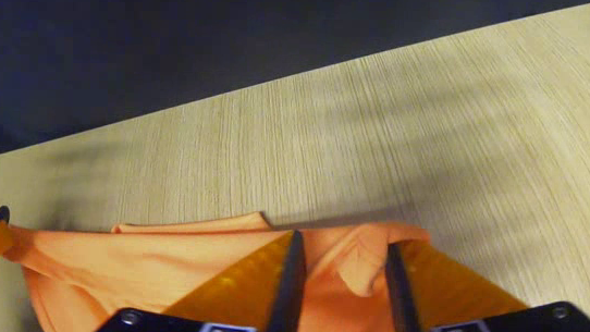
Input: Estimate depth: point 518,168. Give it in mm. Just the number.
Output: 205
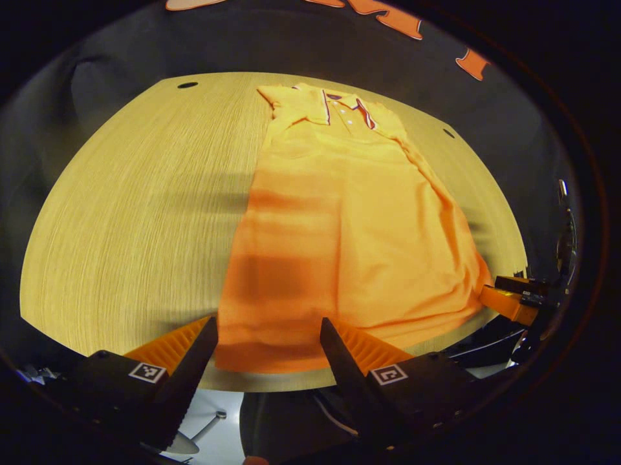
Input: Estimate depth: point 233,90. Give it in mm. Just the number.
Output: 354
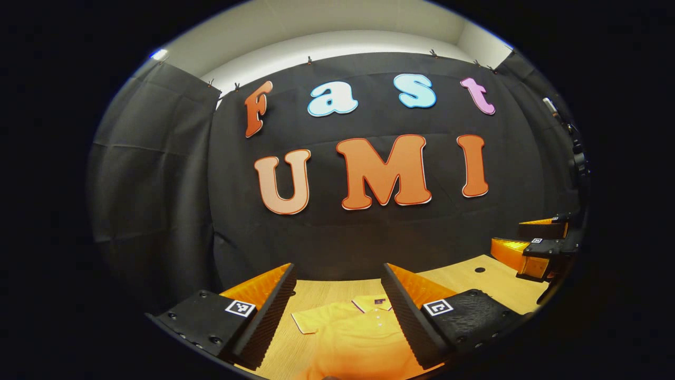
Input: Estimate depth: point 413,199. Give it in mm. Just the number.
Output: 644
